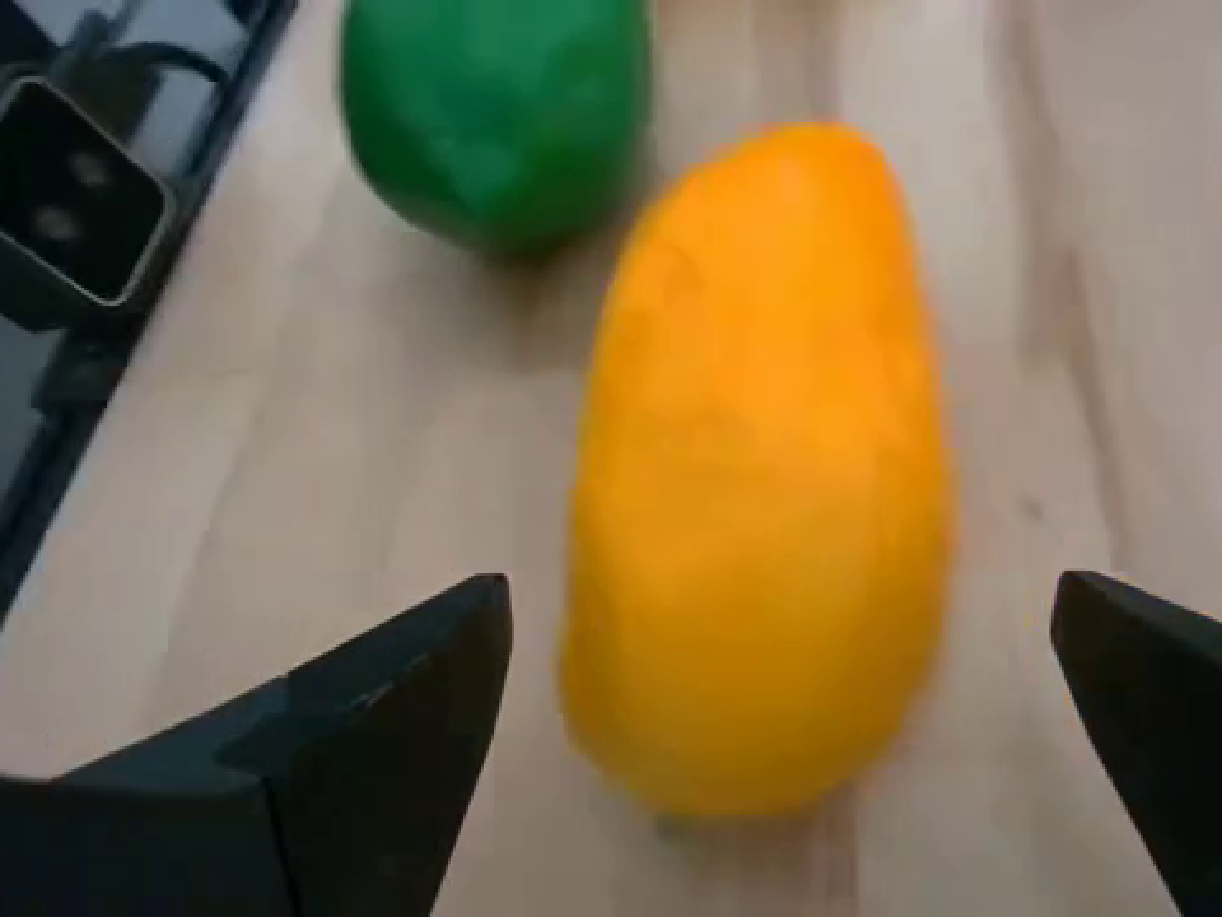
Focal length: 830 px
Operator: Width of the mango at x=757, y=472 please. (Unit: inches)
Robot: About 2.1in.
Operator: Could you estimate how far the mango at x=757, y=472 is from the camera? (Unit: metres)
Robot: About 0.102m.
